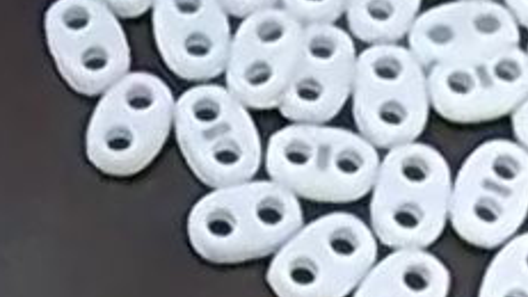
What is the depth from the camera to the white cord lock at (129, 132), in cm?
30.9
